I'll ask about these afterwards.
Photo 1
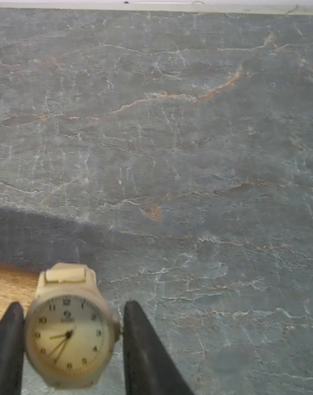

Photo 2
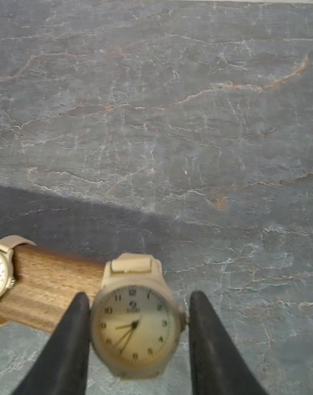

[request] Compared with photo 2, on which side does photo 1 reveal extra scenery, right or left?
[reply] right
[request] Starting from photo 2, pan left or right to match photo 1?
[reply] right
